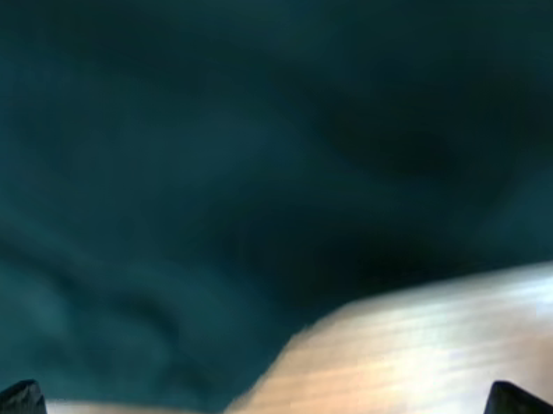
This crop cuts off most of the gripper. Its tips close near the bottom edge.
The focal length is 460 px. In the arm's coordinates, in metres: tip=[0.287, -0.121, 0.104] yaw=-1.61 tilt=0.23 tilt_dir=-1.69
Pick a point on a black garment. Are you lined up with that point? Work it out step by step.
Black garment: pixel (173, 166)
Going straight down, the gripper lands at: (205, 200)
Offset right in the picture ~ -0.013 m
Offset up in the picture ~ 0.016 m
Picture right, in the arm's axes = (cos(yaw), sin(yaw)) = (cos(-1.61), sin(-1.61)) = (-0.039, -0.999)
Picture up, in the arm's axes = (-sin(yaw), cos(yaw)) = (0.999, -0.039)
Move = offset right * picture right + offset up * picture up = -0.013 * (-0.039, -0.999) + 0.016 * (0.999, -0.039) = (0.016, 0.012) m
Goal = tip + move = (0.287, -0.121) + (0.016, 0.012) = (0.303, -0.109) m
Length of the move = sqrt(0.016**2 + 0.012**2) = 0.02000 m
Lined up (within 0.02 m)? 0.02000 >= 0.02, so no
